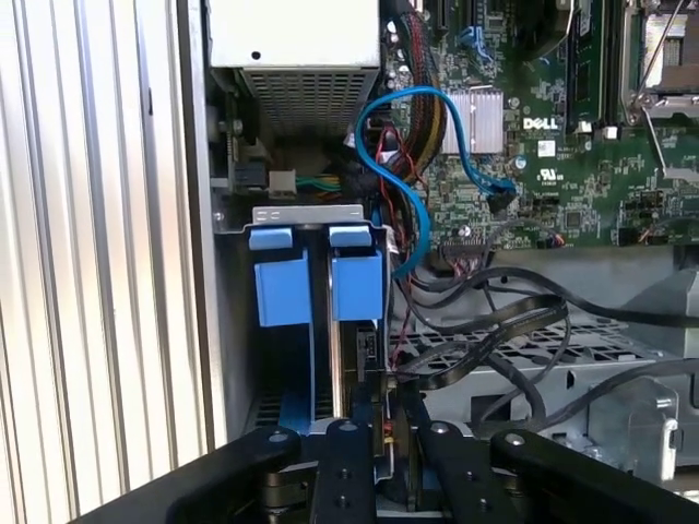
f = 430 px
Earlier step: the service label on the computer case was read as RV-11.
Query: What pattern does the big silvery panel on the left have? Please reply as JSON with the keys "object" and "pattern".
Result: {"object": "silvery panel", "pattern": "long parallel ridges"}
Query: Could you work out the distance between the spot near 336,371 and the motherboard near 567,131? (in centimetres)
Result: 25.8
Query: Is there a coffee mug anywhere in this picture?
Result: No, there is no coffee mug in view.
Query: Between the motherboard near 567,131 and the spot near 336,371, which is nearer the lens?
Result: spot near 336,371
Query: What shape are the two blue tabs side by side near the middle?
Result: They are roughly rectangular.
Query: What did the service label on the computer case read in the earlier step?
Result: The service label read RV-11.
